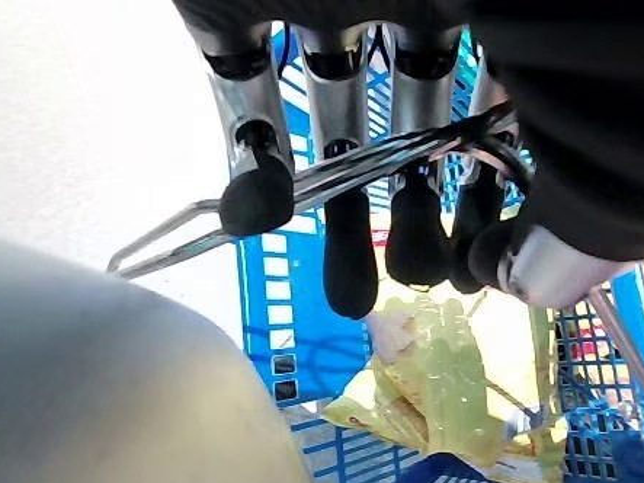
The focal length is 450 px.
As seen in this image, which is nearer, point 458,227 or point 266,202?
point 266,202

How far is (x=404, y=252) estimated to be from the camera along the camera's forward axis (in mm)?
133

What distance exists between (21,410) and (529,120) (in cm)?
10.4

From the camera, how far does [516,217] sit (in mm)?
93

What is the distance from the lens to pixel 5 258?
133 millimetres

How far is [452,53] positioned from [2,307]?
12.4 cm

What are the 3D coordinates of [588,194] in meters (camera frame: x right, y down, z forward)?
(0.039, -0.007, 0.065)

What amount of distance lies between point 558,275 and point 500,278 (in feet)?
0.059

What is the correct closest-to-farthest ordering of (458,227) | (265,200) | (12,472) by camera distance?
(12,472)
(265,200)
(458,227)

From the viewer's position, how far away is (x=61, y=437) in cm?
9.0

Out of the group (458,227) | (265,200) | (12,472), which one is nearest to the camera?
(12,472)

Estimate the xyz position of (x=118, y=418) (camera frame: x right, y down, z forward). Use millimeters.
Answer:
(-45, 39, 100)

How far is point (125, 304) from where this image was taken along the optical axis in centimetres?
13.0

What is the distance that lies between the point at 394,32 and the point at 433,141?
0.093 ft

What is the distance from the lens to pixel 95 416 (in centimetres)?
9.7

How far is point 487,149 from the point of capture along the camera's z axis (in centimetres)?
12.5

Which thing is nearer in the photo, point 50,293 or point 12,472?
point 12,472

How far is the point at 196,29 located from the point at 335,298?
0.077 meters

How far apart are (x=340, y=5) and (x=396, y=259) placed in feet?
0.247

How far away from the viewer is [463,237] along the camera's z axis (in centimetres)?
13.8

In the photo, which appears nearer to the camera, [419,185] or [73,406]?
[73,406]

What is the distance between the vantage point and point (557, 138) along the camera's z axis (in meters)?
0.063

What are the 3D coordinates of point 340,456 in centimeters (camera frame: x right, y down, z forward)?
(1.5, 16.8, 34.3)
